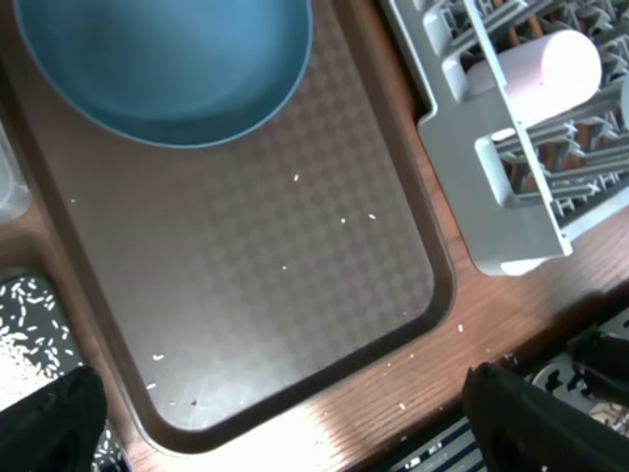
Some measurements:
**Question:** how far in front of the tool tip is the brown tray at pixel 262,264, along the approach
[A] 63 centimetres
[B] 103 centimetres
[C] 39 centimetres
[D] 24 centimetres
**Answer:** [D]

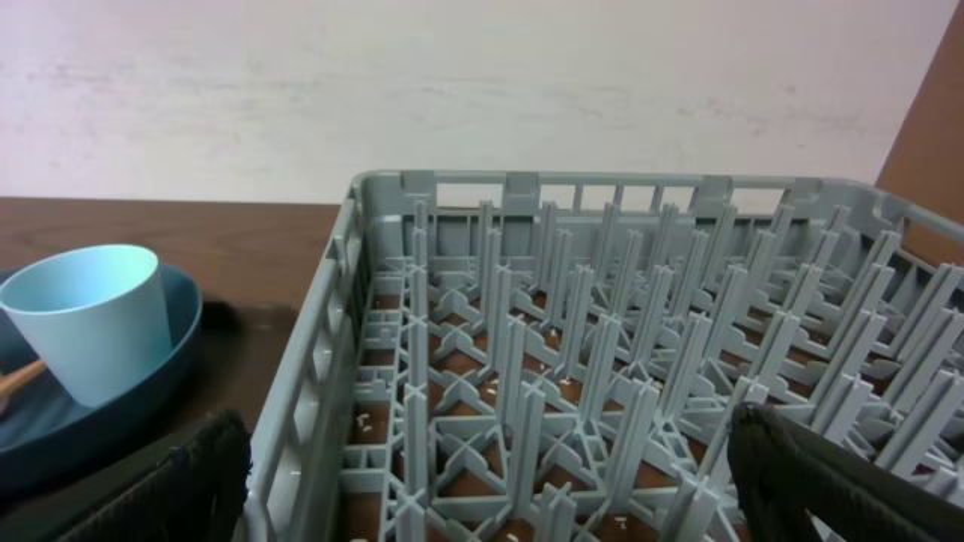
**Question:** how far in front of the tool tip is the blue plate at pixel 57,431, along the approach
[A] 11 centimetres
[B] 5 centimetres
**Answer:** [A]

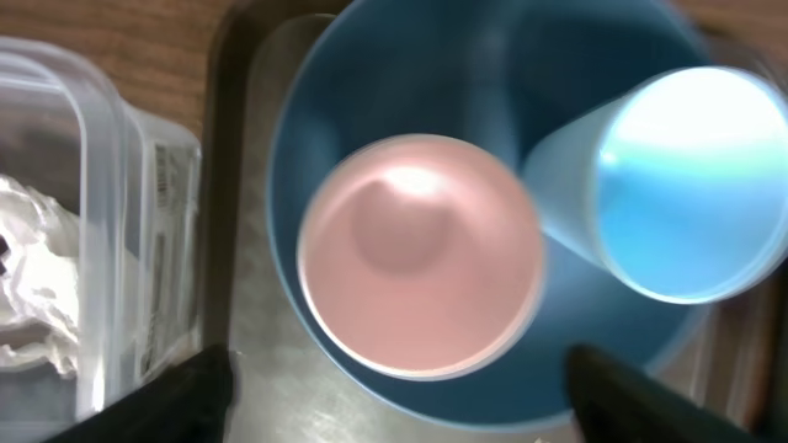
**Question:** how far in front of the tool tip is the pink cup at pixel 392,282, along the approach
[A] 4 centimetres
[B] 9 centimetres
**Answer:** [A]

